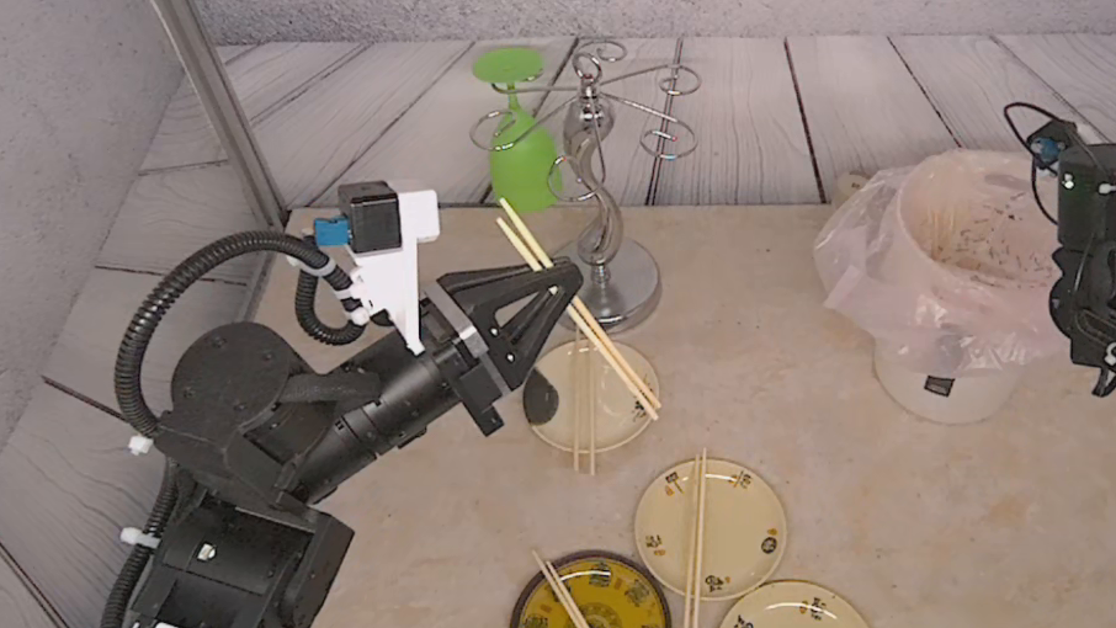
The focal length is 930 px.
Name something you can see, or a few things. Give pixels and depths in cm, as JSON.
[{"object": "green plastic spoon", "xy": [525, 149], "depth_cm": 103.6}, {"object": "silver metal hook stand", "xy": [596, 75], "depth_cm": 91.0}, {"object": "yellow patterned plate", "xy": [625, 612], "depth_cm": 88.6}]
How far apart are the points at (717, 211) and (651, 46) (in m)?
0.262
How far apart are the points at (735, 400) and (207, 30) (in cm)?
73.3
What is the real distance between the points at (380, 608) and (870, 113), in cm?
79.2
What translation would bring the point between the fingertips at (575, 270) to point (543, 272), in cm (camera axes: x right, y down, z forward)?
-1.7, 0.2, -1.7
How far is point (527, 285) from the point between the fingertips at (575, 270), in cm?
3.5
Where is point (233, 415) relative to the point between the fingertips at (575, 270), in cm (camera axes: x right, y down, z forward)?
-14.5, 6.8, -13.7
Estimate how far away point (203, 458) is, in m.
0.422
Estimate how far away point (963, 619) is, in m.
0.888
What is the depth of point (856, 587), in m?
0.904
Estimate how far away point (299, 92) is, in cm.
113.6
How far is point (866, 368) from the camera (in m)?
1.065
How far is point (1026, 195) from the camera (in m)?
0.953
